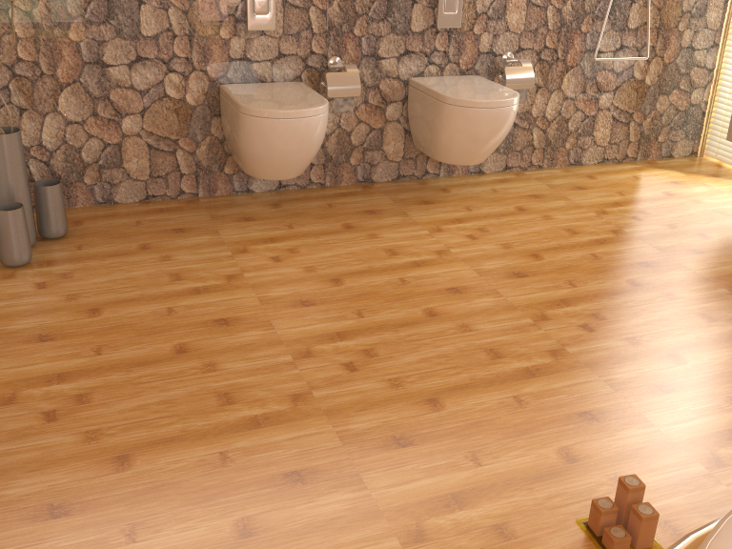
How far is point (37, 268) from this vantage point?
121 inches

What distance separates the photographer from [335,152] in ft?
12.9

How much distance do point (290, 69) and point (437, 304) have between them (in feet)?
4.59

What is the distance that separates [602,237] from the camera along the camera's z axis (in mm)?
3545

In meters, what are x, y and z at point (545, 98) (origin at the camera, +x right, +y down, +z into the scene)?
(0.90, -0.88, 4.22)

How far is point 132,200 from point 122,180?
0.10 metres

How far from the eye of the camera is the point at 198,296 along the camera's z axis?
9.50ft

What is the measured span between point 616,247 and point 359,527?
200 cm

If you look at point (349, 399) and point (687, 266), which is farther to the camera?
point (687, 266)

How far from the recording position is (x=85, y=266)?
3092mm

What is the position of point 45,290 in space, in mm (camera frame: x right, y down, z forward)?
(-1093, 53, 2902)

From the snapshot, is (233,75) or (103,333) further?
(233,75)

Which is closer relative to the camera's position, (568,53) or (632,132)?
(568,53)

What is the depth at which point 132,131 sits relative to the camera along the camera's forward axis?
11.7 feet

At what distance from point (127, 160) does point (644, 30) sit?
8.64 feet

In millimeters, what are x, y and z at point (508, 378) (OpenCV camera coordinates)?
(418, 306, 2477)

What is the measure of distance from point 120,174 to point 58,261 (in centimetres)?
63

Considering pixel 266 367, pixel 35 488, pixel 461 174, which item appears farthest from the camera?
pixel 461 174

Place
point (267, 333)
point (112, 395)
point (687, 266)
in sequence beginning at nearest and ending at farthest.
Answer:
point (112, 395), point (267, 333), point (687, 266)

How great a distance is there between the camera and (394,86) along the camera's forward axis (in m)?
3.90

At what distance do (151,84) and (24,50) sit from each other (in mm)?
494

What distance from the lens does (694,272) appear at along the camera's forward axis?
3.25m

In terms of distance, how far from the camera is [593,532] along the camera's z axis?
1.89 metres
